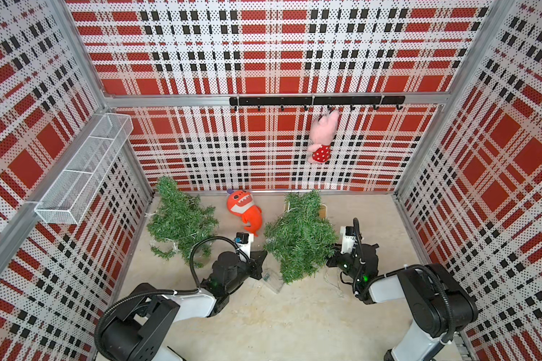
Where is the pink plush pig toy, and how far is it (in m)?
(321, 136), 0.953 m
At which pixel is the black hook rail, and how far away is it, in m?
(374, 100), 0.900 m
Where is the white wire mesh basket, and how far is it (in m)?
(110, 133), 0.900 m
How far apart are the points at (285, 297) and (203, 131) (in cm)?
70.0
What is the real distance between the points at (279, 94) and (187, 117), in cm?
34.7
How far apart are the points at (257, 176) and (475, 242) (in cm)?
85.6
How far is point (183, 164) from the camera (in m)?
1.17
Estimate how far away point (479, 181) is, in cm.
81.6
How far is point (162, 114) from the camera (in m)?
0.97
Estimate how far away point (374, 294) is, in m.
0.70
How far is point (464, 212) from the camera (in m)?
0.88
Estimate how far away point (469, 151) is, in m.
0.86
